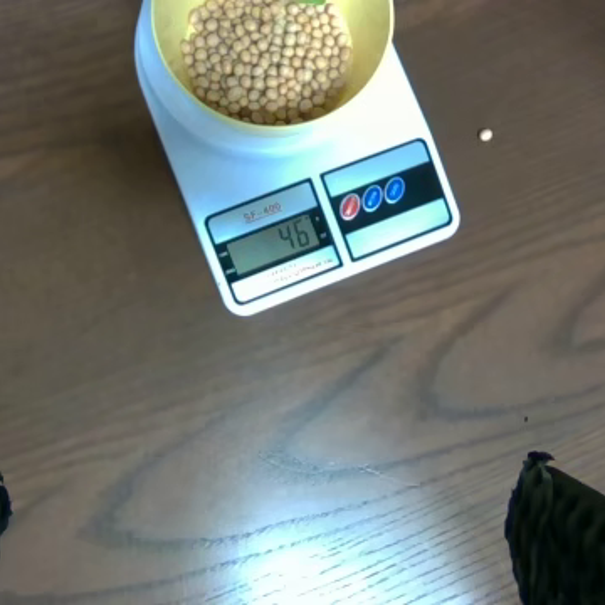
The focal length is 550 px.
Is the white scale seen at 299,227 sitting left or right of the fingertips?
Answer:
Measured against the claw, the white scale seen at 299,227 lies right.
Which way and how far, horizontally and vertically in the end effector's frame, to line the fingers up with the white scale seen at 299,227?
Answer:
To line the gripper up with the white scale seen at 299,227 in its own frame, it should move 2.2 cm right and 2.9 cm down.
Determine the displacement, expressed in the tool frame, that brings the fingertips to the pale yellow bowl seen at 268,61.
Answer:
Measured from the fingertips in the gripper's own frame, the pale yellow bowl seen at 268,61 lies 0.3 cm right, 6.0 cm up and 25.2 cm forward.
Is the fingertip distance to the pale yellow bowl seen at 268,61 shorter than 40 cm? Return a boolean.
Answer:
True
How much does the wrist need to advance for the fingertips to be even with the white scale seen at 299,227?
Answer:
The forward distance from the fingertips along the gripper's axis to the white scale seen at 299,227 is 23.7 cm.
